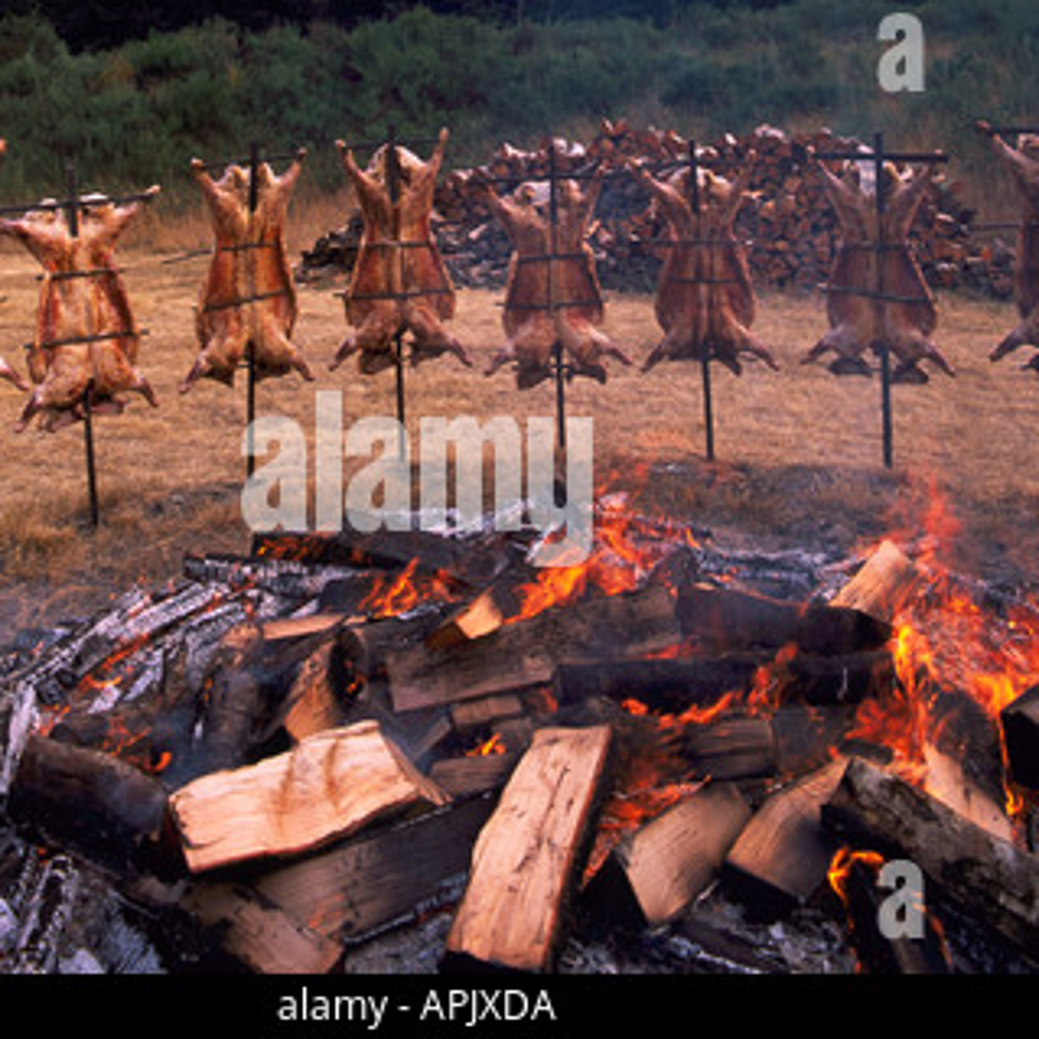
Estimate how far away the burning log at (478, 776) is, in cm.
358.2
